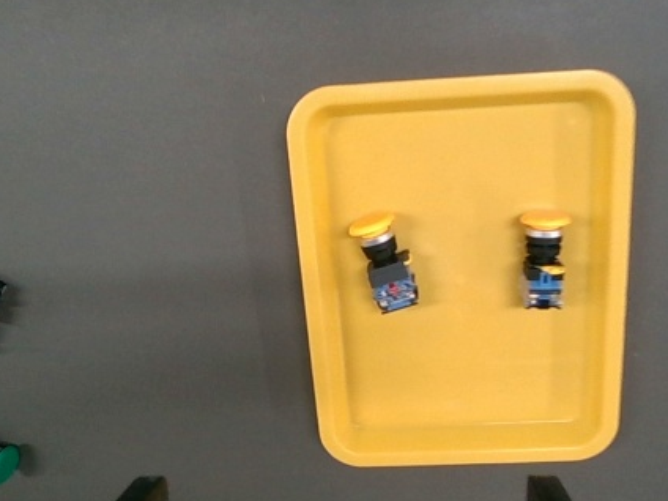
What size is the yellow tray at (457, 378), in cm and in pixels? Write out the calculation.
Actual span ≈ 33.4 cm
Edge pixels: (458, 79), (475, 462)
Span in the image = √((475 − 458)² + (462 − 79)²) = 383 px
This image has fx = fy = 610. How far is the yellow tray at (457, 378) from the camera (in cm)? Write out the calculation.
Depth = focal length × actual span ÷ span in the image = 610 × 33.4 ÷ 383 = 53.2 cm
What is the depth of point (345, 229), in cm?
52.6
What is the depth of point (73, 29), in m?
0.494
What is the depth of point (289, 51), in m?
0.488
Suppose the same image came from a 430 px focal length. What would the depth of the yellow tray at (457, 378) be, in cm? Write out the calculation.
Depth = focal length × actual span ÷ span in the image = 430 × 33.4 ÷ 383 = 37.5 cm
